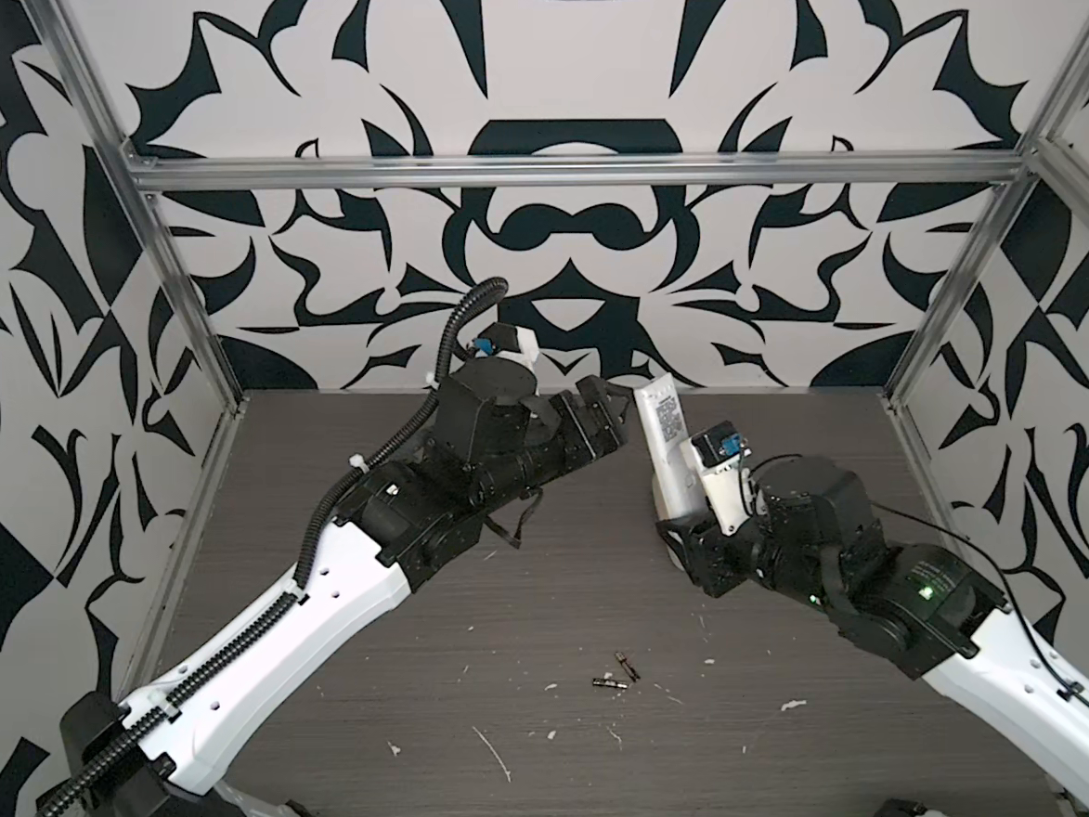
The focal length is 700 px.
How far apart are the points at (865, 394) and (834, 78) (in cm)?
56.2
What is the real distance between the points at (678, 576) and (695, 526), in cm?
39.5
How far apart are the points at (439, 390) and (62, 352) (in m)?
0.62
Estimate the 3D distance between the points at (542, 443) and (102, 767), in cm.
36.4
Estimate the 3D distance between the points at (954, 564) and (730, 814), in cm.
46.2
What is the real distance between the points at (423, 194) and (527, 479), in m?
0.60
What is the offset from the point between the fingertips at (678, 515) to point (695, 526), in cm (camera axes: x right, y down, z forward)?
-0.3, 0.3, -9.1
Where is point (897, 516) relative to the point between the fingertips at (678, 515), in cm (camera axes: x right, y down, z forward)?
16.2, -0.8, -11.8
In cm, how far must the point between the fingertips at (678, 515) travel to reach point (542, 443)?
20.2
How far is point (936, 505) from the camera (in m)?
1.13
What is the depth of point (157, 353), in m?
1.06
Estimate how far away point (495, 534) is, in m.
0.57
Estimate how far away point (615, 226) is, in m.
1.04
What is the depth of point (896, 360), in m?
1.23
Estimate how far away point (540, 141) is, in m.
0.94
